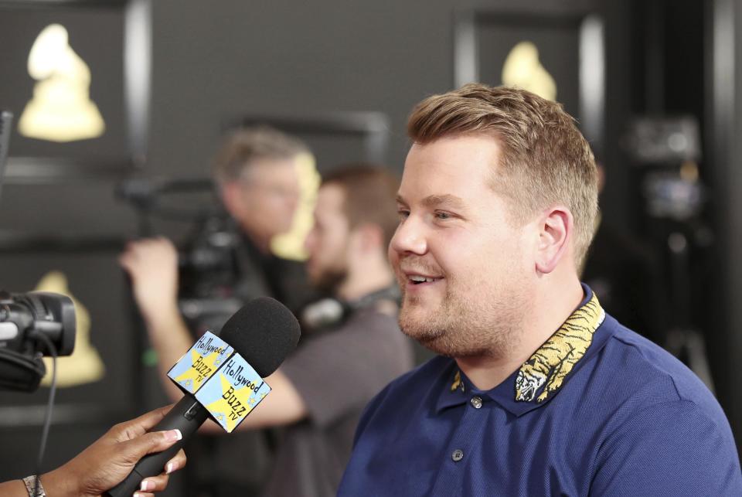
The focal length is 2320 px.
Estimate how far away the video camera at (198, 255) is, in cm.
339.1
